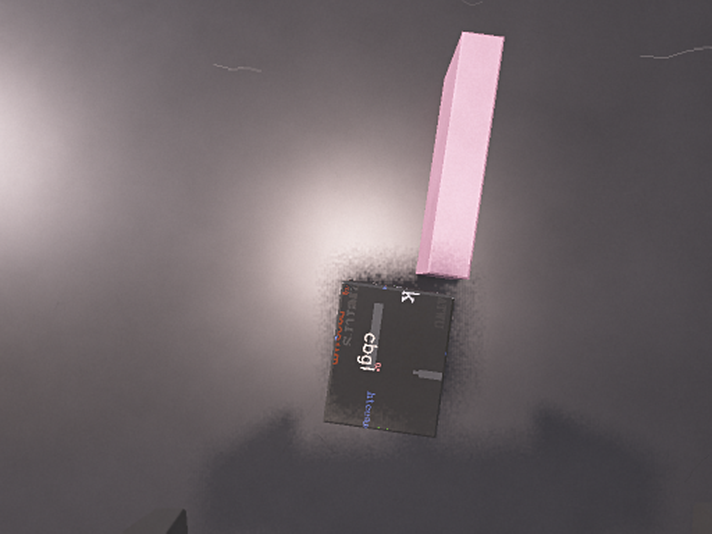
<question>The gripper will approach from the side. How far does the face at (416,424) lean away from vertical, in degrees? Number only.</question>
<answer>90</answer>
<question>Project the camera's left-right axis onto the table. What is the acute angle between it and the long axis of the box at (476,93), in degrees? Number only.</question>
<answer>82</answer>
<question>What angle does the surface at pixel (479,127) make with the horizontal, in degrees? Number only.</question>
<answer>0</answer>
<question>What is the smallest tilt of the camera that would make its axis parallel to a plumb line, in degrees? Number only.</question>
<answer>2</answer>
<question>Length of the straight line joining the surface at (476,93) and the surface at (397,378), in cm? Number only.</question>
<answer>12</answer>
